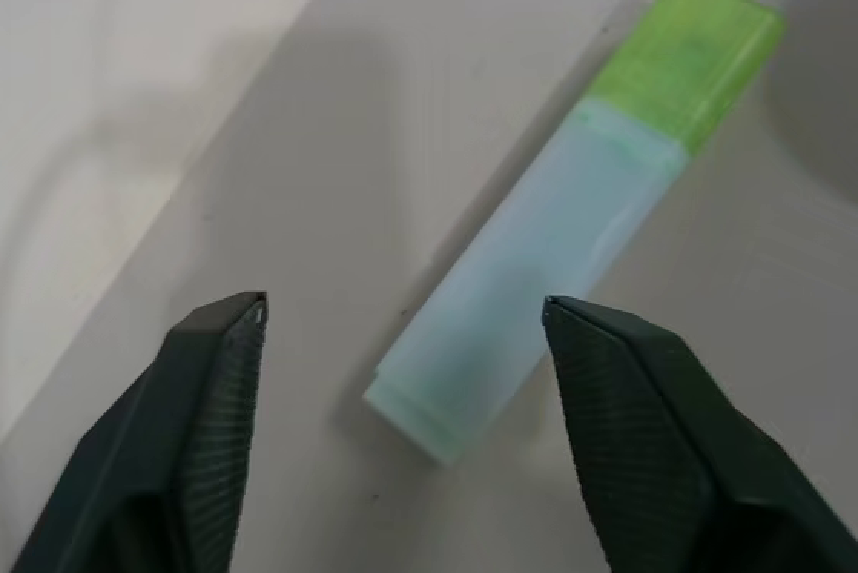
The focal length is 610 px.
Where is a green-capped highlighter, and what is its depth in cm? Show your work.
Position in the image: (568, 218)
Endpoints: (523, 175), (622, 250)
Span in pixels = √((622 − 523)² + (250 − 175)²) = 124 px
Actual span ≈ 2.5 cm
Depth = focal length × actual span / span in pixels = 610 × 2.5 / 124 = 12.3 cm
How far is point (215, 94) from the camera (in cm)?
16.4
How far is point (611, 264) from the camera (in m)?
0.12
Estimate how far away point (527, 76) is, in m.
0.14
